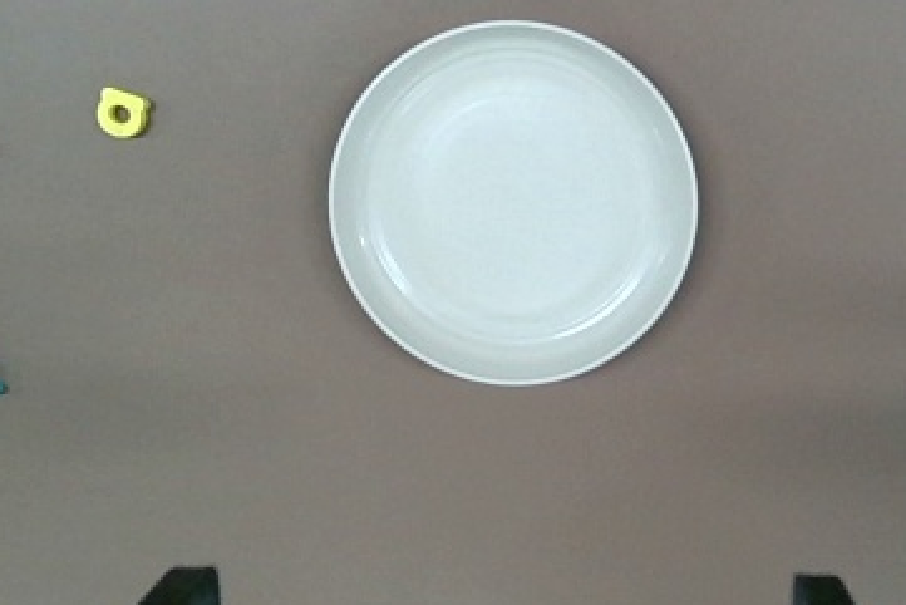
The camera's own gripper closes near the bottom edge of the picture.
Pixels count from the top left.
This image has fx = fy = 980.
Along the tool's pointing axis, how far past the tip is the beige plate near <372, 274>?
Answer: 38.1 cm
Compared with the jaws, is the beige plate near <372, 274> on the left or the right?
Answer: left
